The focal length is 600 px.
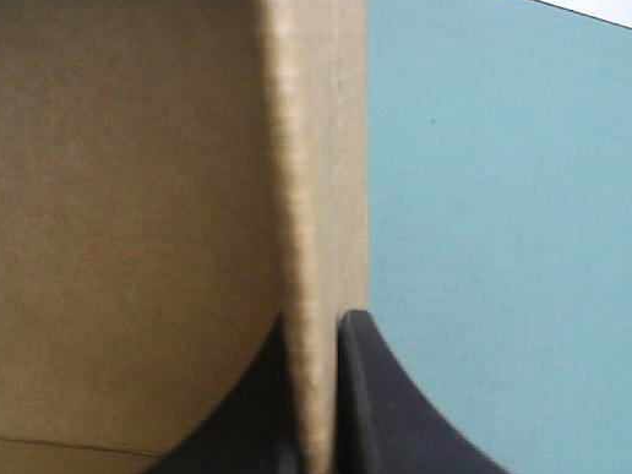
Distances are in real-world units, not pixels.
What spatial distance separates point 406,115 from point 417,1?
0.350 ft

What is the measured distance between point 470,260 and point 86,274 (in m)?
0.309

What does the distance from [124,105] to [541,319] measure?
13.70 inches

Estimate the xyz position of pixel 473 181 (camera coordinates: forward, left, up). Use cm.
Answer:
(44.8, -11.7, 4.1)

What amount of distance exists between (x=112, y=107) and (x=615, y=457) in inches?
15.37

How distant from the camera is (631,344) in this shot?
1.402 ft

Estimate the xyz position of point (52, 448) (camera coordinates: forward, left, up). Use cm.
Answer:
(19.5, 8.2, -6.6)

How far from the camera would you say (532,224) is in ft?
1.457

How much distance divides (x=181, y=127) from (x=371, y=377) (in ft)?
0.315

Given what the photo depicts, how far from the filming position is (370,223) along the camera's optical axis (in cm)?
43.0

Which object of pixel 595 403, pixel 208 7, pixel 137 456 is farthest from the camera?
pixel 595 403

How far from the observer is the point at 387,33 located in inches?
18.79

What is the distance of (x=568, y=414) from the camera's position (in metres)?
0.409

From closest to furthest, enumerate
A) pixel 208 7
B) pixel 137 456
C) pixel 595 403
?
pixel 208 7, pixel 137 456, pixel 595 403

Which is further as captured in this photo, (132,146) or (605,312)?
(605,312)

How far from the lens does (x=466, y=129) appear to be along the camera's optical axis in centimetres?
46.0

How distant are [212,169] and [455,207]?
30.5 centimetres

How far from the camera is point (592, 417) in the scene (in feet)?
1.347

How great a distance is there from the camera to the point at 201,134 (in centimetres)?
16.2

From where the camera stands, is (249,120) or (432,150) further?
(432,150)

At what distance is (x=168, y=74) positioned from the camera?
0.518 feet

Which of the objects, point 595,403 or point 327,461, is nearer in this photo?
point 327,461

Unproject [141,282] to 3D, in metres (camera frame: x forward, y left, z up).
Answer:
(0.177, 0.051, -0.013)
